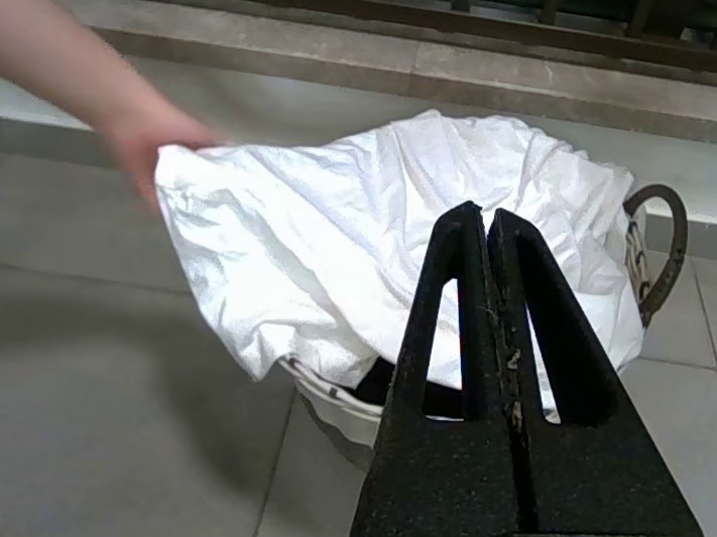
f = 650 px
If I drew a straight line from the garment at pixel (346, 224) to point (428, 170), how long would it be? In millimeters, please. The 3D distance between the garment at pixel (346, 224) and point (428, 170) comes to 115 mm.
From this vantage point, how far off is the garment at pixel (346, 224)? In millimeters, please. The garment at pixel (346, 224) appears at a camera distance of 578 mm.
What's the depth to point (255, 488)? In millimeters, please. The depth of point (255, 488) is 790 mm.
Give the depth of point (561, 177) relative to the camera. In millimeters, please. From the lens, point (561, 177) is about 629 mm away.
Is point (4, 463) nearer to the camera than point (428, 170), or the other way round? Of point (428, 170) and point (4, 463), the camera is closer to point (428, 170).
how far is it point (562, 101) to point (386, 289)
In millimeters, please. Between point (562, 101) and point (386, 289), the distance is 505 mm.
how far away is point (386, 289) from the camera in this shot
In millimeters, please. Measured from the camera, point (386, 289) is 540 mm away.
